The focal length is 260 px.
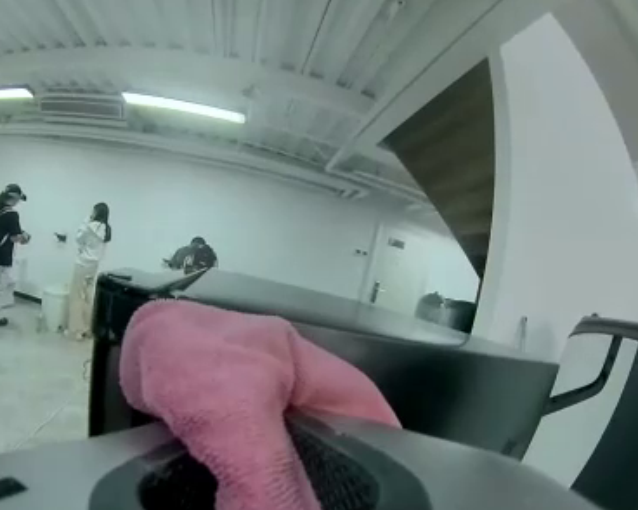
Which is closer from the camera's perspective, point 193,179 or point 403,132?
point 403,132

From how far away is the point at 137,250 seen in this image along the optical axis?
9.906ft

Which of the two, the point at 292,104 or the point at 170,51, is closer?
the point at 170,51

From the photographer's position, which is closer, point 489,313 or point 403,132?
point 489,313

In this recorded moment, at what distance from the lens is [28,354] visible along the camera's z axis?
4.833 ft

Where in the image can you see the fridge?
(406, 346)

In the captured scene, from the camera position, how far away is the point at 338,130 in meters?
2.86

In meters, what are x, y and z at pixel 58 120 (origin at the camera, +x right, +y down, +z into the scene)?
(-3.436, -2.026, 2.323)

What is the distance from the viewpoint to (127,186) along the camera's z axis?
2.99m

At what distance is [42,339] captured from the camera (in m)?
1.84

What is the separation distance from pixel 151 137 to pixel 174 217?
1118mm

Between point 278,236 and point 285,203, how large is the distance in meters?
0.48

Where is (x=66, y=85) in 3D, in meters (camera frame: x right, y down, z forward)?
(-2.862, -2.198, 1.975)

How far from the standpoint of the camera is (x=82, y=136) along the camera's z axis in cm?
256.7

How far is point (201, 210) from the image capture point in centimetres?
331.3

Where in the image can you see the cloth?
(229, 424)

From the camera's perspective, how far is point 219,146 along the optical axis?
320.2cm

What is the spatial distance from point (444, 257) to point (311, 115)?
3.24m

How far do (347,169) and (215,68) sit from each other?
1903 mm
